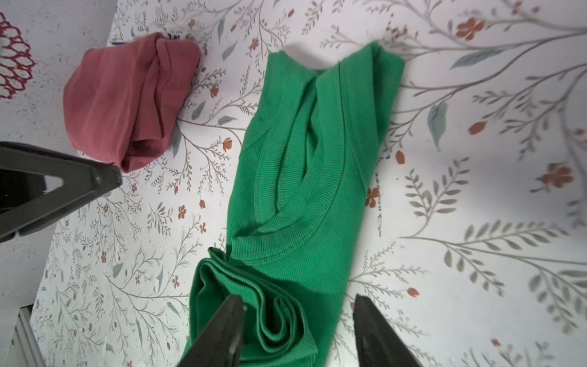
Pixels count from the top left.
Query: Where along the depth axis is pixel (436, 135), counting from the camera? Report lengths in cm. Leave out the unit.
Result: 16.6
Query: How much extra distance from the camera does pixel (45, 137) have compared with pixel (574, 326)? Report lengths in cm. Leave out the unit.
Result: 39.0
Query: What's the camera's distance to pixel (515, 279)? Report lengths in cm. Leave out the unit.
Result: 13.7
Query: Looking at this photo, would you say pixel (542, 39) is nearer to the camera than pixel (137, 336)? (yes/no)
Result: Yes
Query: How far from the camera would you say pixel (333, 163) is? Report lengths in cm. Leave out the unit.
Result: 18.7
